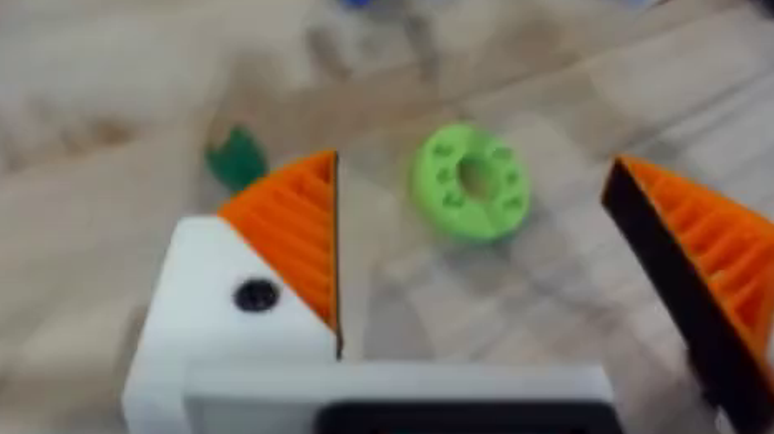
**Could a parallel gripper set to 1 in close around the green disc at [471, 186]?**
no

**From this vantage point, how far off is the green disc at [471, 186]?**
roughly 45.5 cm

